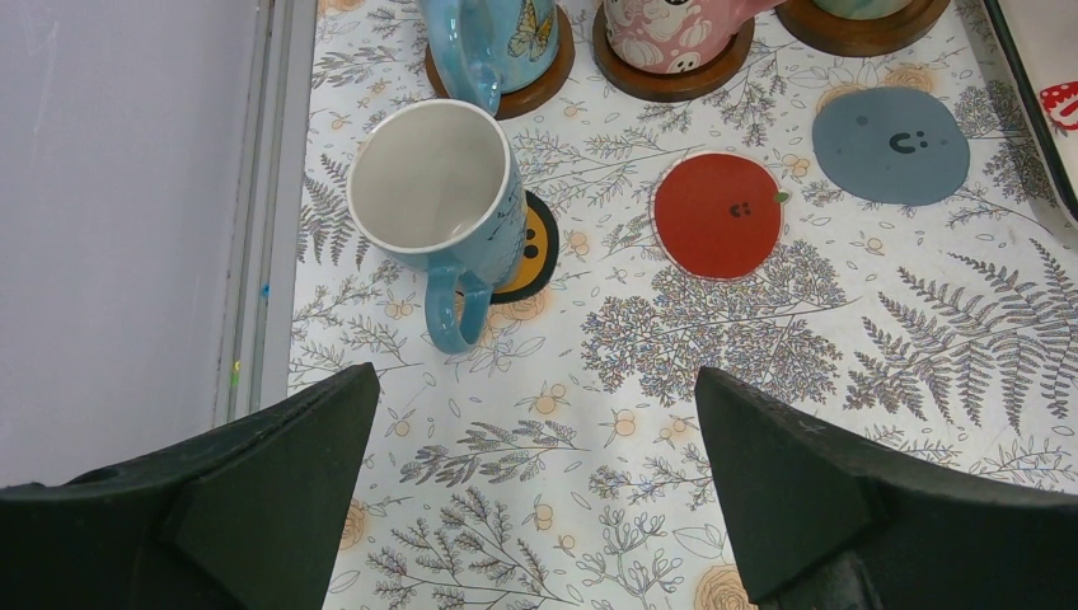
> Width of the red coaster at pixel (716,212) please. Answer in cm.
Around 7.7 centimetres.
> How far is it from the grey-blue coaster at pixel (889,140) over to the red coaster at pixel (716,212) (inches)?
Around 4.5 inches.
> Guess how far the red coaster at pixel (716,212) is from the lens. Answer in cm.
Around 34.0 centimetres.
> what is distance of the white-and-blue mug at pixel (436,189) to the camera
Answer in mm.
Around 326 millimetres.
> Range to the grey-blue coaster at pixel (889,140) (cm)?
Around 33.5 centimetres.
